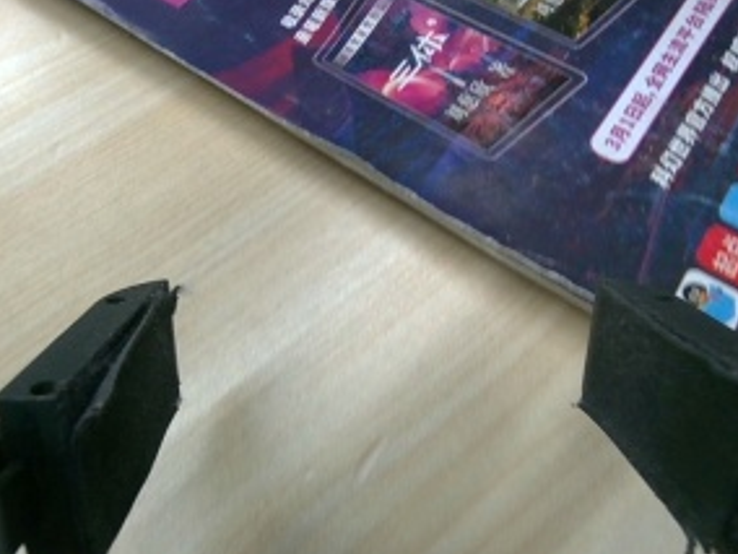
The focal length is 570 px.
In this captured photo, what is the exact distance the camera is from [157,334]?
8.6cm

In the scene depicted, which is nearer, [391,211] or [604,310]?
[604,310]

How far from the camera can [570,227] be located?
0.136 meters

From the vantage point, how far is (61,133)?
15.2cm

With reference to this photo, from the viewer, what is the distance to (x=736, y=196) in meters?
0.141

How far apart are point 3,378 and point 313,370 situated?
0.229 ft

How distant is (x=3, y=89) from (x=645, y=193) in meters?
0.179

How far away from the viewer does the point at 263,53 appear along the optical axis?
0.159 metres

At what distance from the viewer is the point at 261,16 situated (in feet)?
0.538

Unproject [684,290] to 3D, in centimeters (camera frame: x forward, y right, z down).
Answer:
(12.4, 6.7, 0.3)

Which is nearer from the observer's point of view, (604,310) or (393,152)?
(604,310)

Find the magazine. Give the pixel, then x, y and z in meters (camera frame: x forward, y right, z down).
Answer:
(565, 76), at (0.156, 0.053, -0.055)

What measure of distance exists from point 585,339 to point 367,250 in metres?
0.054

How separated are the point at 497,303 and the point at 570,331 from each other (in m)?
0.017

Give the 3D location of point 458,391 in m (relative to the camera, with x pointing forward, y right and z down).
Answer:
(0.125, 0.019, 0.025)

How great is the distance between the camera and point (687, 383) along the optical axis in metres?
0.065

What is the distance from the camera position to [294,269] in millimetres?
136

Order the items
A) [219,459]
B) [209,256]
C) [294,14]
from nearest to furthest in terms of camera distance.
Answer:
1. [219,459]
2. [209,256]
3. [294,14]
